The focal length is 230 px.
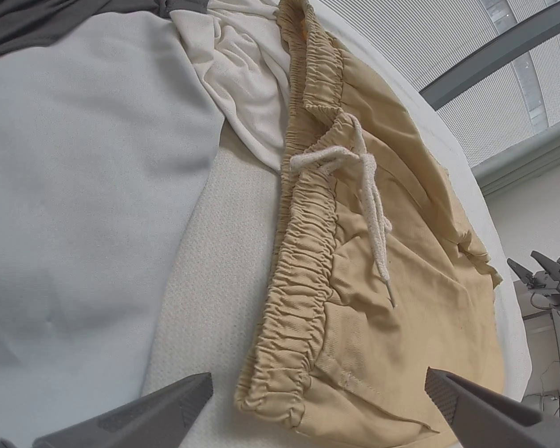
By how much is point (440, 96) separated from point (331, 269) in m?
1.487

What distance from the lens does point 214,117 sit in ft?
0.402

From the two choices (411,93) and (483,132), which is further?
(483,132)

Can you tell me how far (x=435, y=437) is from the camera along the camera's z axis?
0.357 feet

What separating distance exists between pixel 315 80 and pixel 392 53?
128.2 centimetres

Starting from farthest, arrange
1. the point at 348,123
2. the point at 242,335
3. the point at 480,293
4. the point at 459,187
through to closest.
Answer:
1. the point at 459,187
2. the point at 480,293
3. the point at 348,123
4. the point at 242,335

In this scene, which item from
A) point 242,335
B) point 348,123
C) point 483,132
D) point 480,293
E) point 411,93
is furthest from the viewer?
point 483,132

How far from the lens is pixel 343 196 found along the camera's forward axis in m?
0.151

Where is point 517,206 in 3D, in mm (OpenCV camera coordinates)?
(1833, -219, 1237)

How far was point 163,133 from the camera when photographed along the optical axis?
0.104 meters

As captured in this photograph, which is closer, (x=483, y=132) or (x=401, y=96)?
(x=401, y=96)

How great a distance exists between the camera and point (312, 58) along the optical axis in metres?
0.149

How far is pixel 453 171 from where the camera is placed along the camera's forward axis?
53.7 centimetres

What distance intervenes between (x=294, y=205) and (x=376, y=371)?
0.108 metres

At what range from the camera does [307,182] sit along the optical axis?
0.454ft

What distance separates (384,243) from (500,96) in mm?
1639

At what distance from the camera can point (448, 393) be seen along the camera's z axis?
57mm

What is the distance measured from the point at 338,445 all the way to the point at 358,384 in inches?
1.34

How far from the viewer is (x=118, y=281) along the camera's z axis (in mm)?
70

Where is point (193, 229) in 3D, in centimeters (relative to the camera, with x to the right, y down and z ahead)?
(-4.0, 0.2, 10.5)

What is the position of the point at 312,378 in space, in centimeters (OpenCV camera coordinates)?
(1.3, 6.8, 8.6)

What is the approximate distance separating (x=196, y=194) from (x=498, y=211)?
218.4 centimetres

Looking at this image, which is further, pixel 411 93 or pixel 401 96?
pixel 411 93
